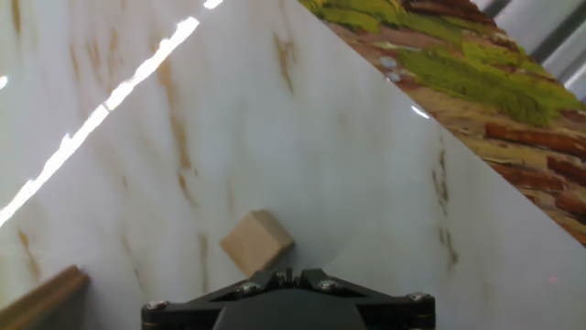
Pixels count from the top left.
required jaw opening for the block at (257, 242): 1.5 in
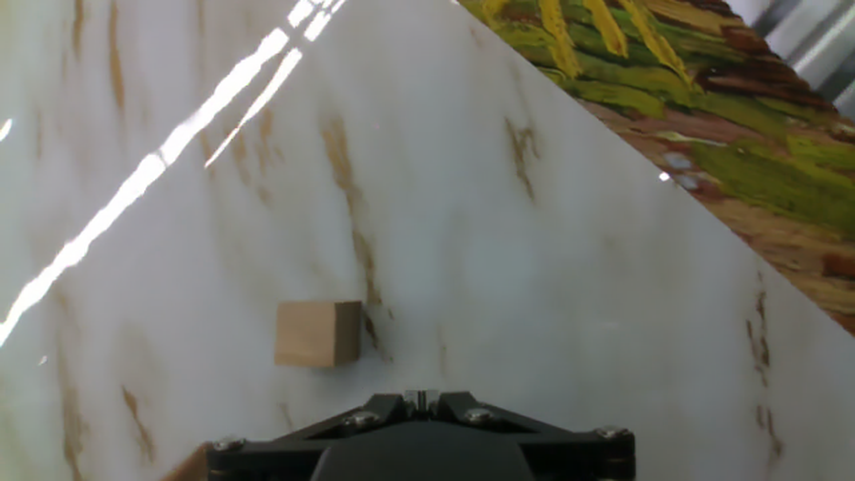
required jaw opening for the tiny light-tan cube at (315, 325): 1.6 in
